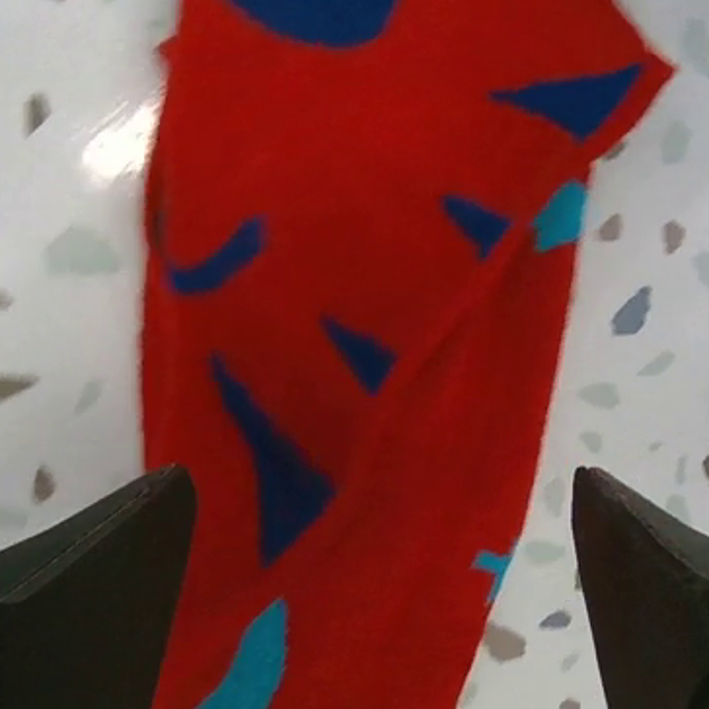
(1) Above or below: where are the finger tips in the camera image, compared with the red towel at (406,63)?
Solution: Below.
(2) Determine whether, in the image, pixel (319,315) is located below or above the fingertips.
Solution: Above.
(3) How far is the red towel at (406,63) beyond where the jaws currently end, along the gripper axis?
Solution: About 11.6 cm.
